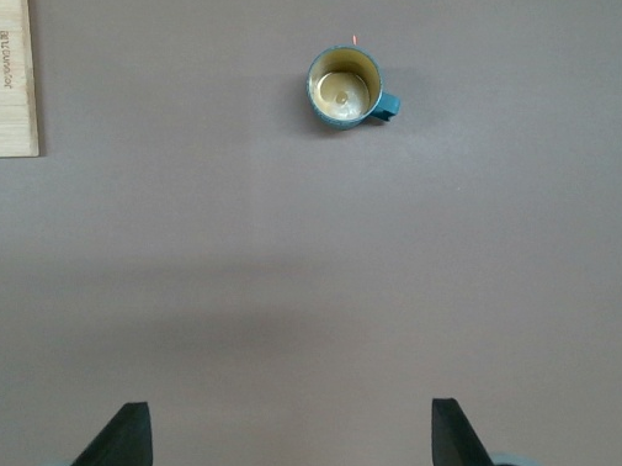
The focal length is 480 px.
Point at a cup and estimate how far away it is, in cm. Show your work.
Position in the image: (346, 91)
Endpoints: (324, 52), (364, 117)
Span in pixels = √((364 - 324)² + (117 - 52)²) = 76 px
Physical span ≈ 9.4 cm
Depth = focal length × physical span / span in pixels = 480 × 9.4 / 76 = 59.4 cm
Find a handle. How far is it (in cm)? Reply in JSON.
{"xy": [387, 109], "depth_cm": 57.0}
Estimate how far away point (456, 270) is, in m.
0.624
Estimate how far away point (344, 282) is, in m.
0.629
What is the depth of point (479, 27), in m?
0.597
